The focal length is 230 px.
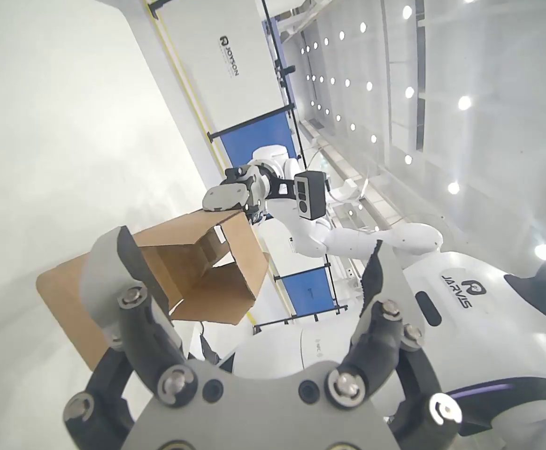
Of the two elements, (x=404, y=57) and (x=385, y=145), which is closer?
(x=404, y=57)

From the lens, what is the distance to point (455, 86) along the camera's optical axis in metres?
4.06

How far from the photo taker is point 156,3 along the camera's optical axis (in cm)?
223.1

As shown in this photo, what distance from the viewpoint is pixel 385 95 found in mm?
5539

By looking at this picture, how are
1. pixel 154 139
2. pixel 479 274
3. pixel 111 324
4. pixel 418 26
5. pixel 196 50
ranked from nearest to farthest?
pixel 111 324
pixel 479 274
pixel 154 139
pixel 196 50
pixel 418 26

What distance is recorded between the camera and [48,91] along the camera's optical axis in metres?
0.26

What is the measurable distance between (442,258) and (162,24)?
3397mm

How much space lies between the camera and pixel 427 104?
4.74m

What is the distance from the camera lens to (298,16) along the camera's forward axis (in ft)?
17.52

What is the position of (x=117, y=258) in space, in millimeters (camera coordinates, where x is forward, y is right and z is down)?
(75, -55, 12)

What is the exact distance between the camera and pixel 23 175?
0.21 meters

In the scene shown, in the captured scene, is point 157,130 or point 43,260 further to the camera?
point 157,130

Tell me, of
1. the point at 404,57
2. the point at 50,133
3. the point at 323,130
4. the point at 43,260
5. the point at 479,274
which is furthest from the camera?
the point at 323,130

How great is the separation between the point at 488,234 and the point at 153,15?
20.439 ft

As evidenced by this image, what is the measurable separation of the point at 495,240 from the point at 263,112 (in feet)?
15.55

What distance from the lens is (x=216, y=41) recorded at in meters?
2.48

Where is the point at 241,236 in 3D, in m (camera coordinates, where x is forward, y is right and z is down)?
(0.238, -0.033, 0.012)

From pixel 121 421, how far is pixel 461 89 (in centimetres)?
578.2

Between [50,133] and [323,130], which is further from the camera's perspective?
[323,130]

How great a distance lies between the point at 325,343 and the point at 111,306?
1.601 feet

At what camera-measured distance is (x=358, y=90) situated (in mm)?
6302

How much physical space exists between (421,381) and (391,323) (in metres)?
0.02

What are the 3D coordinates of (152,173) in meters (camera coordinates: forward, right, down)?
(0.457, -0.251, -0.108)
